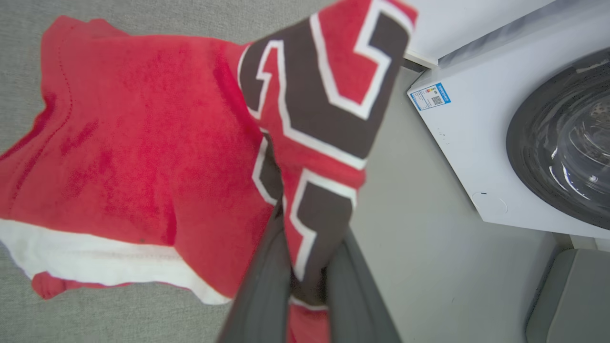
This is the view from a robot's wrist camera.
Question: distance camera the spot at x=235, y=29
[m] Reply in plain English.
Answer: Estimated at 0.194 m.

Question: For this image, determine the depth of the spot at x=194, y=328. [m] Reply in plain English.
Answer: Roughly 0.177 m.

Question: Could you estimate how far the spot at x=435, y=48 is from the camera (m)? Reply in plain English.
Answer: Maybe 0.649 m.

Question: Which of these two is further from the camera: the spot at x=99, y=294, the spot at x=213, y=317? Reply in plain English.
Answer: That's the spot at x=213, y=317.

Question: From where this photo was taken, how far away is the spot at x=112, y=314 (m)? Reply in plain English.
Answer: Somewhere near 0.154 m.

Question: what depth is the spot at x=152, y=297 at
[m] Reply in plain English.
Answer: Close to 0.164 m.

